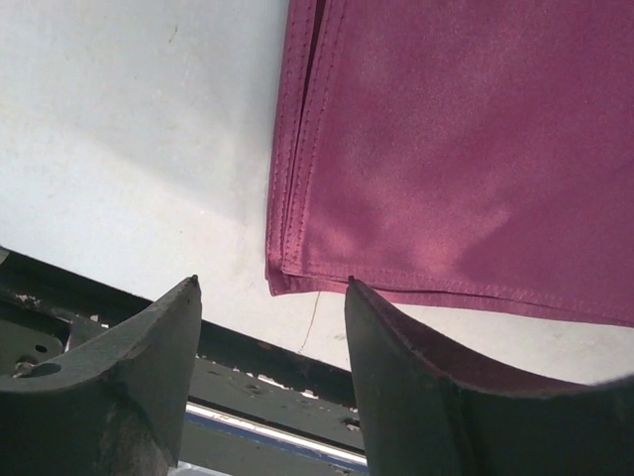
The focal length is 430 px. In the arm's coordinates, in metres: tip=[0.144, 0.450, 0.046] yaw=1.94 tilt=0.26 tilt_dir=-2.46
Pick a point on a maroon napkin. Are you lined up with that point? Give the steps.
Maroon napkin: at (481, 169)
Spot straight below the gripper: (278, 237)
Gap right in the picture ≈ 0.072 m
Gap up in the picture ≈ 0.032 m
Picture right, in the arm's axes = (cos(yaw), sin(yaw)) = (cos(1.94), sin(1.94)) = (-0.361, 0.933)
Picture up, in the arm's axes = (-sin(yaw), cos(yaw)) = (-0.933, -0.361)
Move = gap right * picture right + gap up * picture up = 0.072 * (-0.361, 0.933) + 0.032 * (-0.933, -0.361) = (-0.056, 0.056) m
Goal = tip + move = (0.144, 0.450) + (-0.056, 0.056) = (0.088, 0.506) m
Distance to move = sqrt((-0.056)^2 + 0.056^2) = 0.079 m
Lined up (within 0.02 m)? 0.079 >= 0.02, so no
